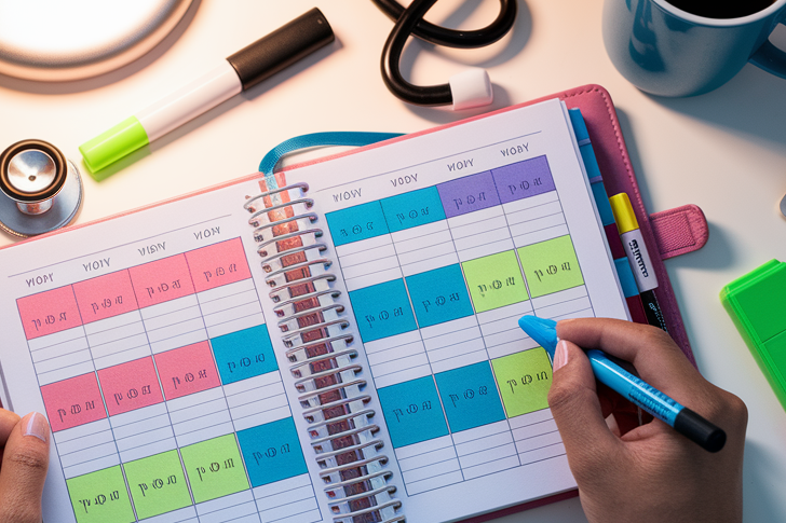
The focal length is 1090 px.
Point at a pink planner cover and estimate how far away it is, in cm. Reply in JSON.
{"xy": [614, 173], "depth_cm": 56.7}
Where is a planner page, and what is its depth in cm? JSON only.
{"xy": [156, 404], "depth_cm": 53.6}
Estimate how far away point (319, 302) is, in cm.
53.9
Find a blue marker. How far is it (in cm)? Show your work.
Location: (634, 388)
Edges: (520, 317), (723, 444)
Apparent size = √((723 - 520)² + (444 - 317)²) = 239 px
Physical size ≈ 10.9 cm
Depth = focal length · physical size / apparent size = 1090 · 10.9 / 239 = 49.7 cm
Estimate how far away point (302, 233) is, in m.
0.541
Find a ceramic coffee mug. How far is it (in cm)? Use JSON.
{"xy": [699, 39], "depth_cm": 50.5}
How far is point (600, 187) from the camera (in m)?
0.557
